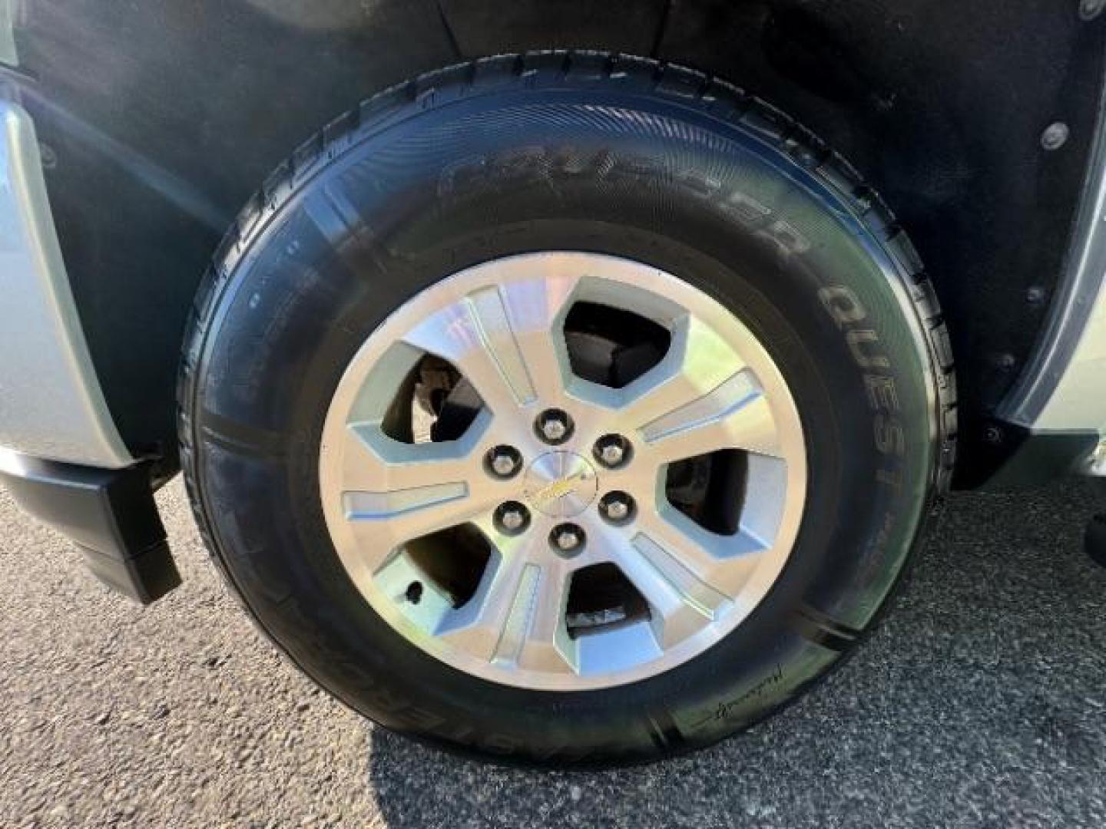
What does the hubcap area at [598, 471] measure across?
Answer:
Approx. 0.5 meters.
how wide is the silver wheel spoke at [502, 341], more than 0.06 meters? (Y/N)
Answer:
Y.
